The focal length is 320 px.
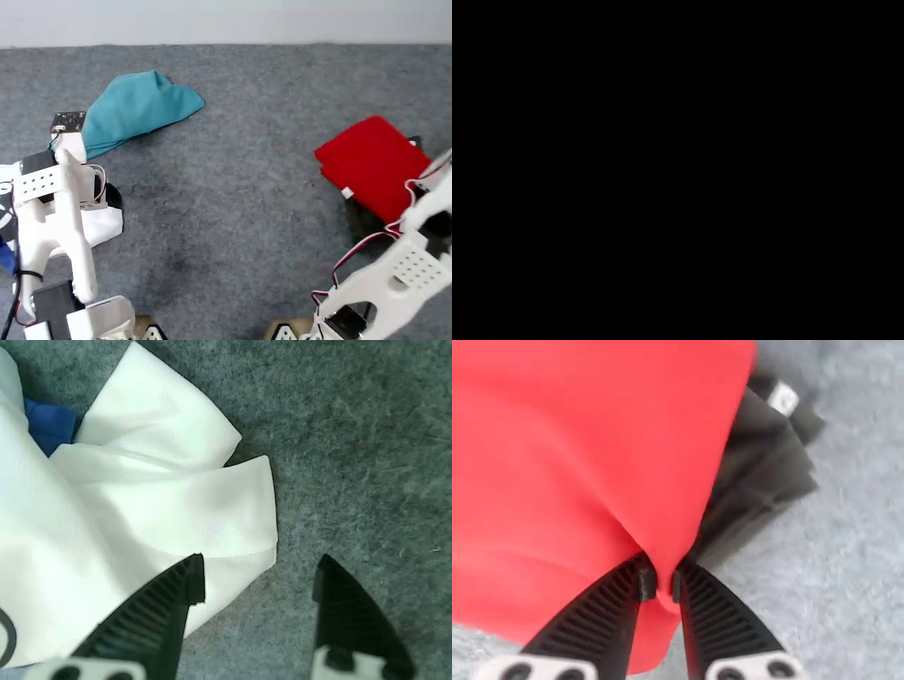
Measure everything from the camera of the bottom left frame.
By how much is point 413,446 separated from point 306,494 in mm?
57

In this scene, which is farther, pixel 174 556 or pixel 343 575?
pixel 174 556

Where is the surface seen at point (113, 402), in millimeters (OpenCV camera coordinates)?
(-51, -50, 145)

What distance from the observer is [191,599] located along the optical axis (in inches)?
4.64

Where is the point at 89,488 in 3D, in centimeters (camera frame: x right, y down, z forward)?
(-5.5, -0.9, 13.0)

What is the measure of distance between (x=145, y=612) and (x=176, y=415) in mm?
89

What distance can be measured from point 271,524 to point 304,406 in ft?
0.197

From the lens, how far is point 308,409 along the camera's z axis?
0.511 feet

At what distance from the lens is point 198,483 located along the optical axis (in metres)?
0.142

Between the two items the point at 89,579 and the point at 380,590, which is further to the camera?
the point at 380,590

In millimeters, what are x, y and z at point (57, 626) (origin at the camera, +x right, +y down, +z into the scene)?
(-73, 50, 139)

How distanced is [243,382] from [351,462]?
6.8 cm

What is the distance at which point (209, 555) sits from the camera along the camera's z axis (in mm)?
154

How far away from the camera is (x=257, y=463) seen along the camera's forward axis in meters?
0.154

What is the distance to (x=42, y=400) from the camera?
15.6 centimetres

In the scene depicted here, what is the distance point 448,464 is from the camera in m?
0.164

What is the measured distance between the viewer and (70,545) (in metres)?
0.120

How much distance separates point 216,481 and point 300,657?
129 millimetres

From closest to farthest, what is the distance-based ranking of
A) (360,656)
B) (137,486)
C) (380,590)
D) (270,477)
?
(360,656)
(137,486)
(270,477)
(380,590)

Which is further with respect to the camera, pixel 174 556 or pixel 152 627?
pixel 174 556

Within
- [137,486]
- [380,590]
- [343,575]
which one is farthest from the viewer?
[380,590]

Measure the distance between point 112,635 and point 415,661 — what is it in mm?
198

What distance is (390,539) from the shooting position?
17.6 cm
